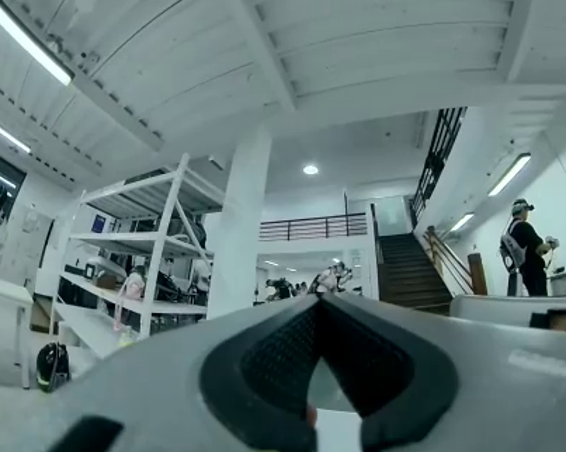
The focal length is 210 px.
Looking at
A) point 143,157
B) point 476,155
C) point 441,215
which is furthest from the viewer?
point 441,215

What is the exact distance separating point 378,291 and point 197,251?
2467mm

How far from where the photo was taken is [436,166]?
3.728 meters

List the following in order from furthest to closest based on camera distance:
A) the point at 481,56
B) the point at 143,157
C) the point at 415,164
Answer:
the point at 415,164, the point at 143,157, the point at 481,56

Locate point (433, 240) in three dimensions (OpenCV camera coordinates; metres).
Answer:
(3.527, 0.455, 4.308)

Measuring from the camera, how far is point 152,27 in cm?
117.3

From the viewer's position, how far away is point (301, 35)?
1.233 meters

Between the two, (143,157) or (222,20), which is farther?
(143,157)

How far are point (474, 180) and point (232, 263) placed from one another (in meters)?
3.862

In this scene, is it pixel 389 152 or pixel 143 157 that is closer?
pixel 143 157

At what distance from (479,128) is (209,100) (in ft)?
10.098

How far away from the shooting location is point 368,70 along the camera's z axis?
1440 millimetres

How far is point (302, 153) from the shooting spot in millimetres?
7022

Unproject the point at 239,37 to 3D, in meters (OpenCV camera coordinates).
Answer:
(-0.401, -1.481, 1.292)

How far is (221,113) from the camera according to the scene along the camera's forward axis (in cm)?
214.0

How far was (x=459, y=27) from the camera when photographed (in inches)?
32.90

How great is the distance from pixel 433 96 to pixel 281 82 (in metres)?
1.330

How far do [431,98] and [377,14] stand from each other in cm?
84.5

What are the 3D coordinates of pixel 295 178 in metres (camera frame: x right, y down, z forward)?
(0.489, -1.873, 8.263)

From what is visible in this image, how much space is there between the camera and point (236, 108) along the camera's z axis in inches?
81.38

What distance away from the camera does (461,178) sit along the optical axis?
2.625 metres

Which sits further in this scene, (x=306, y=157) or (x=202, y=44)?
(x=306, y=157)

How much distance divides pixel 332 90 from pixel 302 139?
15.993ft
